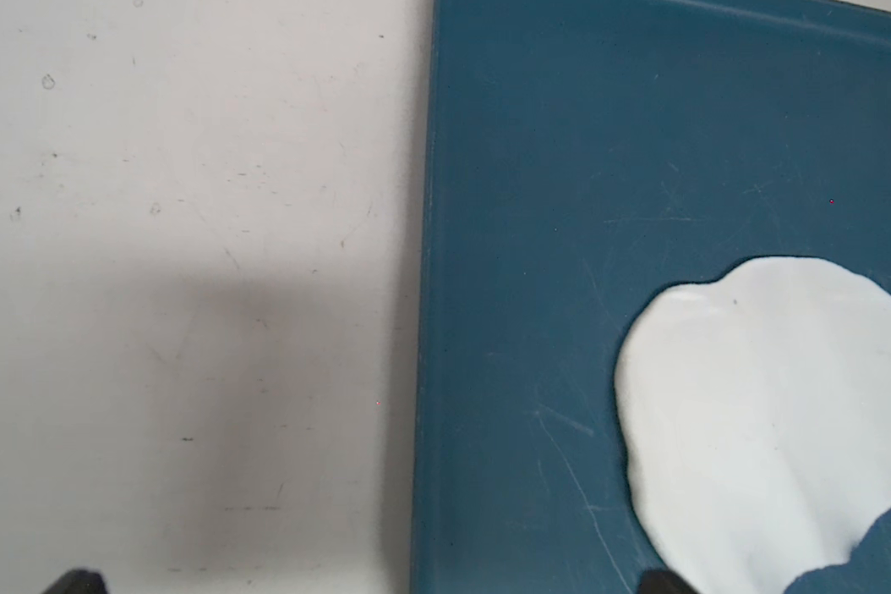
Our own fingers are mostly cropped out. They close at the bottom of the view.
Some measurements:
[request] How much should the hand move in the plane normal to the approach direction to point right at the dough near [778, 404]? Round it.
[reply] It's 14cm to the right and 4cm down.
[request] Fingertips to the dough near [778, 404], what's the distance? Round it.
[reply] The fingertips are 18cm from the dough near [778, 404].
